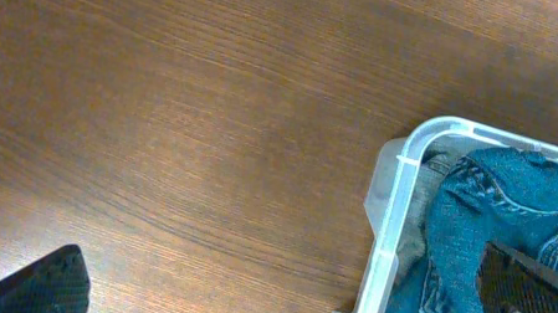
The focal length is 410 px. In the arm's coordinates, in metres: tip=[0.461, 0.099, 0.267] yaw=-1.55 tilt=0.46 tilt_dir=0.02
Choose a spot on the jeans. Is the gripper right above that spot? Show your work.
Jeans: at (515, 198)
Going straight down, the gripper lands at: (283, 160)
Gap right in the picture ≈ 0.138 m
Gap up in the picture ≈ -0.009 m
Picture right, in the arm's axes = (cos(yaw), sin(yaw)) = (cos(-1.55), sin(-1.55)) = (0.021, -1.000)
Picture up, in the arm's axes = (-sin(yaw), cos(yaw)) = (1.000, 0.021)
Move = gap right × picture right + gap up × picture up = 0.138 × (0.021, -1.000) + (-0.009) × (1.000, 0.021) = (-0.006, -0.138) m
Target = tip + move = (0.461, 0.099) + (-0.006, -0.138) = (0.455, -0.039) m
Distance to move = √((-0.006)² + (-0.138)²) = 0.138 m
Lined up (within 0.02 m)? 0.138 ≥ 0.02, so no
